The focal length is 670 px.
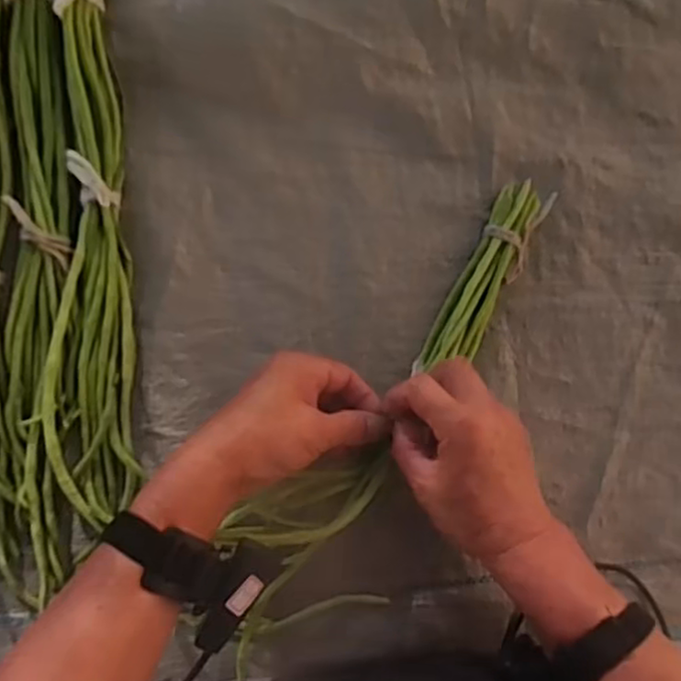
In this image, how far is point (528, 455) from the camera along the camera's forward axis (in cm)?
44.9

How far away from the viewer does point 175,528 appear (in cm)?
39.5

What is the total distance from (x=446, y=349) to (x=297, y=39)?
0.288m

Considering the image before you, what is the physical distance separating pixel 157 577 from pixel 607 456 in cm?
35.3

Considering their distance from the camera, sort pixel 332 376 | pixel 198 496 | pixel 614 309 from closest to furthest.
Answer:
1. pixel 198 496
2. pixel 332 376
3. pixel 614 309

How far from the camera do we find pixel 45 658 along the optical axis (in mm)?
348

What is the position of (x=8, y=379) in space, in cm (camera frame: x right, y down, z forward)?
(-25.2, 3.3, 55.1)

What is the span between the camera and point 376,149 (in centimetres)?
58.9

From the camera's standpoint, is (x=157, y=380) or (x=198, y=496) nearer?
(x=198, y=496)

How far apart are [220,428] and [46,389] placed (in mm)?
183

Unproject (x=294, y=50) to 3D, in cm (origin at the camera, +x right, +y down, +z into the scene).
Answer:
(-3.4, -23.8, 59.1)

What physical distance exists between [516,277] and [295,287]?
0.184 m

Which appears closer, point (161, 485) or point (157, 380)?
point (161, 485)

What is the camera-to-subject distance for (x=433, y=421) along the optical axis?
0.435 metres

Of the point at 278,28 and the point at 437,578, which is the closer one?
the point at 437,578

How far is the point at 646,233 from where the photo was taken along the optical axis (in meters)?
0.553

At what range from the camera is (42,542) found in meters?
0.518

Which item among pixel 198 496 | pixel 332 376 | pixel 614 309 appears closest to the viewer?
pixel 198 496

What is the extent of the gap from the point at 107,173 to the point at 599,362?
426mm

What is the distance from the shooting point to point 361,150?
58.8 cm

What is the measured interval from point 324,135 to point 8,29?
0.254 meters

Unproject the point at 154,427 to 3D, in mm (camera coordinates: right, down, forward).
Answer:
(-144, 71, 549)

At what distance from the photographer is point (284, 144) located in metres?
0.591
